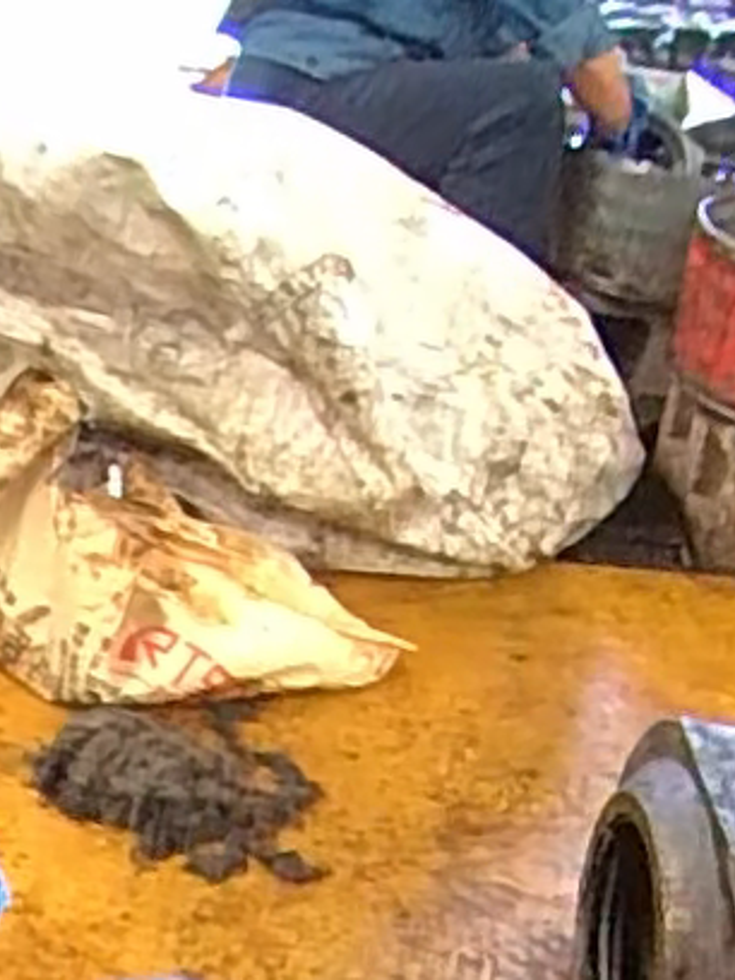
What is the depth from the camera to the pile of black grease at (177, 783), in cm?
122.4
